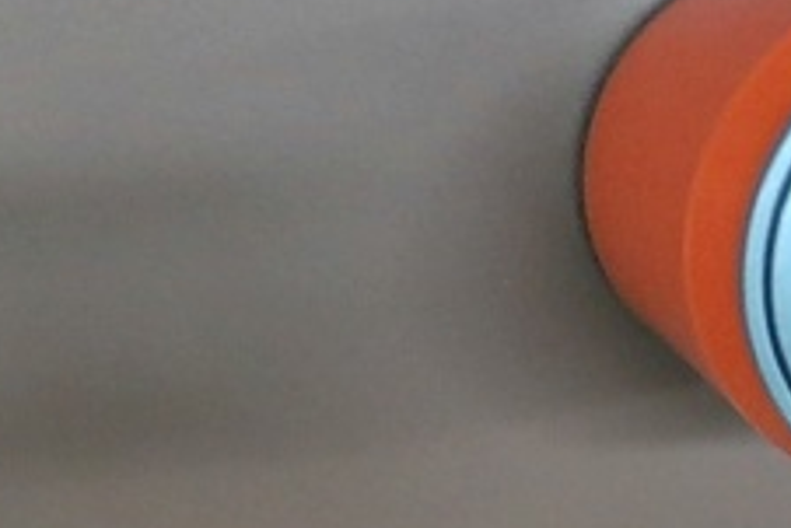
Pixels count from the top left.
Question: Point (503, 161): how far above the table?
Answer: roughly 0.0 centimetres

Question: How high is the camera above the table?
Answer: roughly 60.4 centimetres

